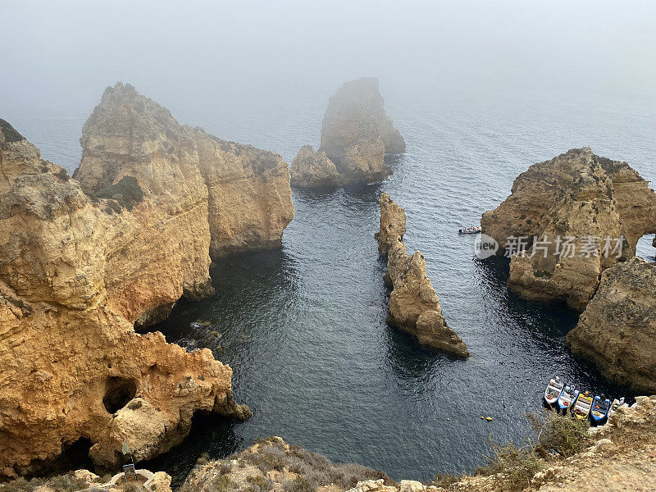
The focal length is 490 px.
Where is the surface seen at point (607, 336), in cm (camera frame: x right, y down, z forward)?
(2401, 779, 4247)

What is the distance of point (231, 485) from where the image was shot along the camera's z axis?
87.6ft

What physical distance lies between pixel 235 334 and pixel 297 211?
35.5m

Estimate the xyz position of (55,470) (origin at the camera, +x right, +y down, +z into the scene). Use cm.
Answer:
(-1772, 1457, 3209)

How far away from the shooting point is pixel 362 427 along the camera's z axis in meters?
36.9

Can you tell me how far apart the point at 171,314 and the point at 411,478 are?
29.0 m

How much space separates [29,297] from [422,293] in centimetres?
3182

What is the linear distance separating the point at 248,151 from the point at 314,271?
61.2ft

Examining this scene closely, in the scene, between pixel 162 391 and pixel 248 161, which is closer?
pixel 162 391

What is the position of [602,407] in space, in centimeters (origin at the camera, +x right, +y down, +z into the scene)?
(2178, 1279, 3922)

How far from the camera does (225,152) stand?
203 ft

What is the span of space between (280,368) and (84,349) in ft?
52.2

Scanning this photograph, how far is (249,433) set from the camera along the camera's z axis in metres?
36.0

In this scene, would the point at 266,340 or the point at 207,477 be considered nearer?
the point at 207,477

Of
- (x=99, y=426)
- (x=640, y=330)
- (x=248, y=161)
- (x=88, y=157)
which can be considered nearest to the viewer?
(x=99, y=426)

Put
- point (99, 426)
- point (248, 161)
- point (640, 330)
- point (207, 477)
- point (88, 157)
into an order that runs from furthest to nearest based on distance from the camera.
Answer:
point (248, 161) > point (88, 157) > point (640, 330) > point (99, 426) > point (207, 477)

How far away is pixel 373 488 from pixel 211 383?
58.8 feet

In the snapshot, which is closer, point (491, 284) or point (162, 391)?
point (162, 391)

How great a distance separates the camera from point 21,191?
30.8 m

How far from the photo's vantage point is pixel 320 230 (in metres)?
72.5

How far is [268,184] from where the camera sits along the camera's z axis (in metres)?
64.1

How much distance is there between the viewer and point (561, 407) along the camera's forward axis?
3866 cm

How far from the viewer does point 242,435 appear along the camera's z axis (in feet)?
117
